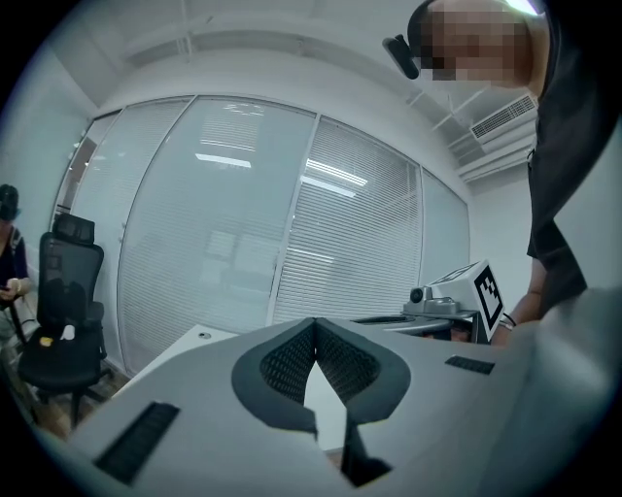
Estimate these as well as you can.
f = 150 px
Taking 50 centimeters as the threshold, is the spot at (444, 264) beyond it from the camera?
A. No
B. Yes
B. Yes

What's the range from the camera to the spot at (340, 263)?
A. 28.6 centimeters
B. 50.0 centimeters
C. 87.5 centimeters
C. 87.5 centimeters

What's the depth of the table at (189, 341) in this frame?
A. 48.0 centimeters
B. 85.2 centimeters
A. 48.0 centimeters

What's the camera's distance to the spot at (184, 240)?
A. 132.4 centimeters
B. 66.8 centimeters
B. 66.8 centimeters

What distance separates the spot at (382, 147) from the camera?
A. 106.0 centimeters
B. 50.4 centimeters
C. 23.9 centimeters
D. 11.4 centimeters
A. 106.0 centimeters

